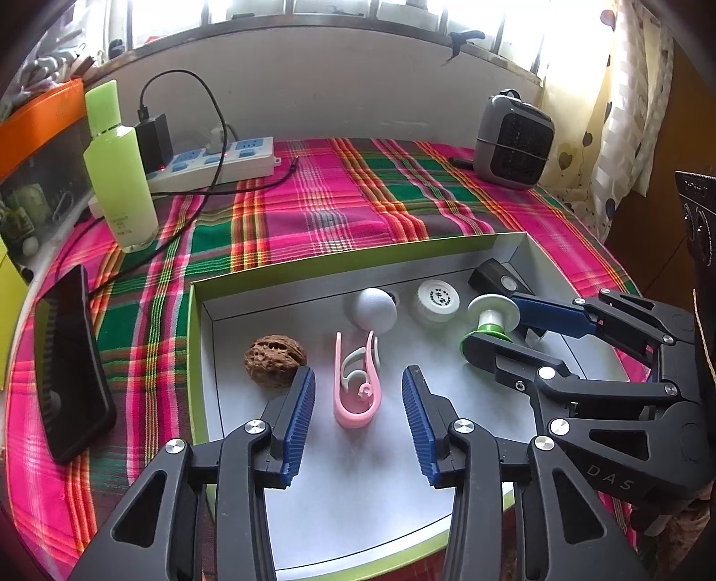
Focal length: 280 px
If this photo were flipped left-to-right, would the white round screw cap @ [438, 301] be to the right or left of the brown wrinkled walnut @ [275, 361]?
Left

In 'from the camera, the white round screw cap @ [438, 301] is on the ___ of the brown wrinkled walnut @ [275, 361]', which option is incorrect, left or right?
Left

